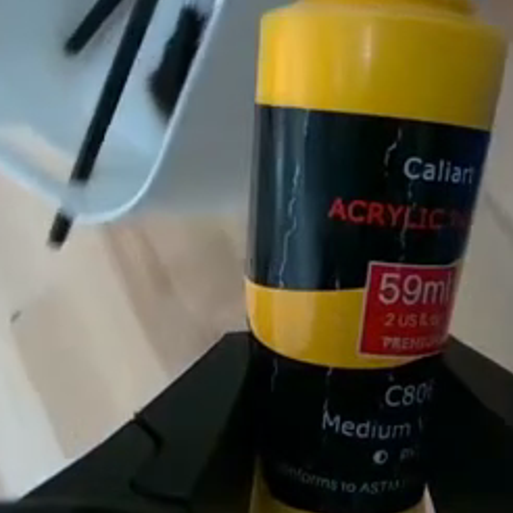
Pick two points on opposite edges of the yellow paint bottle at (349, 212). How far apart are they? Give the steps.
Real span: about 2.8 cm
Endpoints: (252, 205), (470, 222)
Span in the image = sqrt((470 - 252)^2 + (222 - 205)^2) = 219 px
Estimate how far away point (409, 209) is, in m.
0.08
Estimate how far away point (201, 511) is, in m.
0.06
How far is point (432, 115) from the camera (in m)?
0.08
